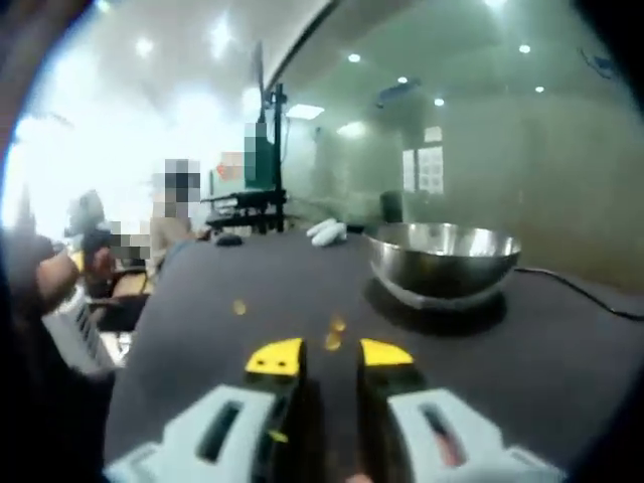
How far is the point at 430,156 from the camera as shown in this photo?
564mm

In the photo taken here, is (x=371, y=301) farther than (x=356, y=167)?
No

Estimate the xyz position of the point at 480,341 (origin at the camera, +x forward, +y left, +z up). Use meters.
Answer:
(0.159, -0.154, -0.100)

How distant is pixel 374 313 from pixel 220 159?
11.402ft

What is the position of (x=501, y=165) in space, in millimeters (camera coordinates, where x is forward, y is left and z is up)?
(370, -424, 195)

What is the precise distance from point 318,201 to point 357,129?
544 millimetres

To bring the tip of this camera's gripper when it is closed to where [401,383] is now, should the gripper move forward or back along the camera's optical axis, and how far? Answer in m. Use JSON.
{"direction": "back", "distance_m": 0.064}

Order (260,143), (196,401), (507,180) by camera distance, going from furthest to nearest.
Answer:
1. (260,143)
2. (507,180)
3. (196,401)

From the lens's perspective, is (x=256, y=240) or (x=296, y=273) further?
(x=256, y=240)

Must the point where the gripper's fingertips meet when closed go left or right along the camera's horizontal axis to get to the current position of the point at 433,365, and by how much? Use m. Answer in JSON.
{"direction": "right", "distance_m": 0.077}

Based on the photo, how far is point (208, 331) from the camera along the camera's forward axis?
0.197 metres

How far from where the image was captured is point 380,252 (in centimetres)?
20.4

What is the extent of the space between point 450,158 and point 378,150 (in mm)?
319

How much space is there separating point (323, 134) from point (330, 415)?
1.221 metres

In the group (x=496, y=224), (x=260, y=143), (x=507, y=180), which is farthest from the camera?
(x=260, y=143)

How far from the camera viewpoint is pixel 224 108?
2.563 metres

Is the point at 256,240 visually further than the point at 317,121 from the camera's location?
No

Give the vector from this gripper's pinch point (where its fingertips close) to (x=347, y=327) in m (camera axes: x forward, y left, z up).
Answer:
(0.088, -0.007, -0.035)

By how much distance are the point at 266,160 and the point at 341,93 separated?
20.14 inches

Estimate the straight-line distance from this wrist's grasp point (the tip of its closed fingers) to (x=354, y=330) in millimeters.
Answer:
91

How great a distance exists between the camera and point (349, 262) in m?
0.437

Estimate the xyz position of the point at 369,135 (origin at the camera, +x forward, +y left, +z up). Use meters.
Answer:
(0.777, -0.161, 0.445)

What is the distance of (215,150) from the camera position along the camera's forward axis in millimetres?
2777

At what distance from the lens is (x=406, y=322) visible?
21.6cm

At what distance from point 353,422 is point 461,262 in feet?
0.473

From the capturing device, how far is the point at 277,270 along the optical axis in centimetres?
39.7

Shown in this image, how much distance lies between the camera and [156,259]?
1.052 meters
